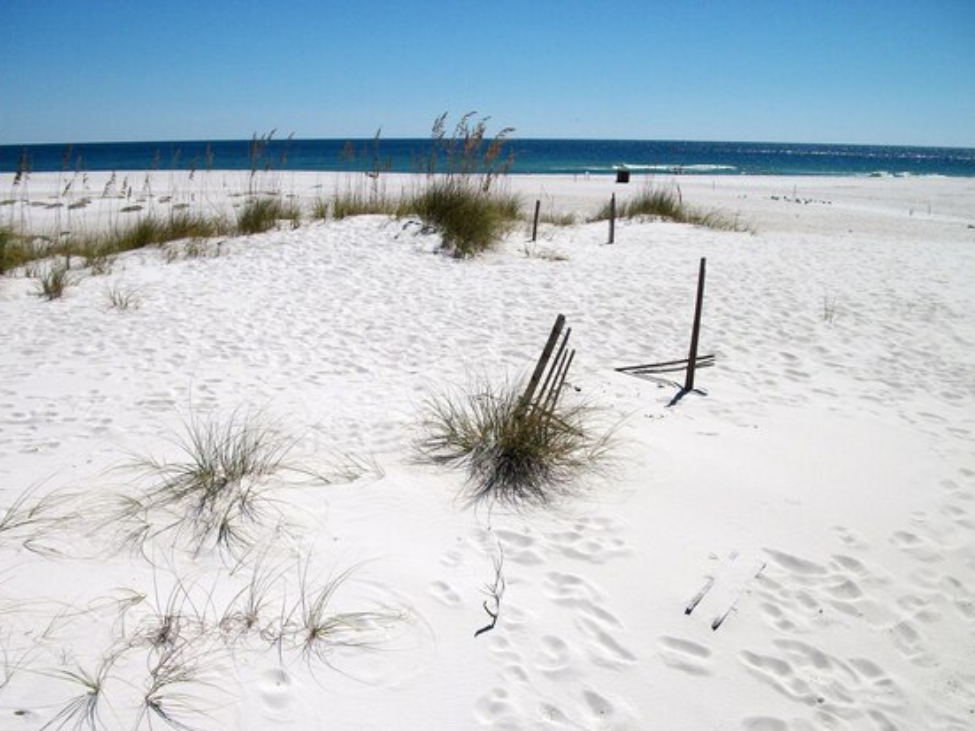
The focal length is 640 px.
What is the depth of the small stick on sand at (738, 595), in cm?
255.7
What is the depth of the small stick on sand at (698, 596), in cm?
266.6
